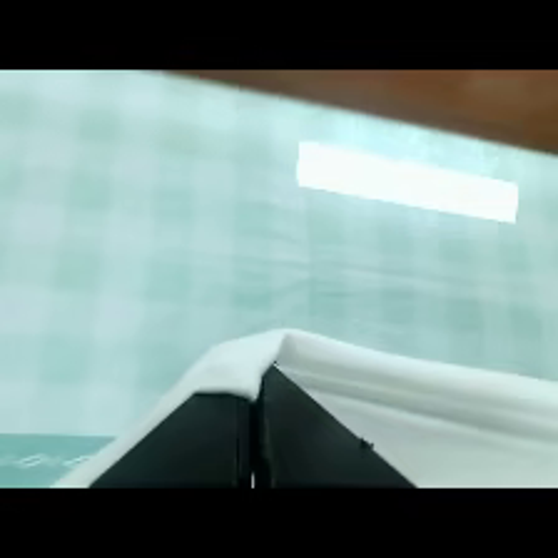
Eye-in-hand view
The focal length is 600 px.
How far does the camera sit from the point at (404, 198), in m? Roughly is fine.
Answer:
From the viewpoint of this photo, the point at (404, 198) is 0.65 m away.
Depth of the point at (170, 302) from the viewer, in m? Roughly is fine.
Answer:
The camera is separated from the point at (170, 302) by 0.52 m.
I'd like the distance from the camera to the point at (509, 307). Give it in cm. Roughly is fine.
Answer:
The depth of the point at (509, 307) is 64 cm.
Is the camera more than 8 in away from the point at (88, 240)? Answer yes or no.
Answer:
Yes
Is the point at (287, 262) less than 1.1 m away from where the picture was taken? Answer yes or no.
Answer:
Yes
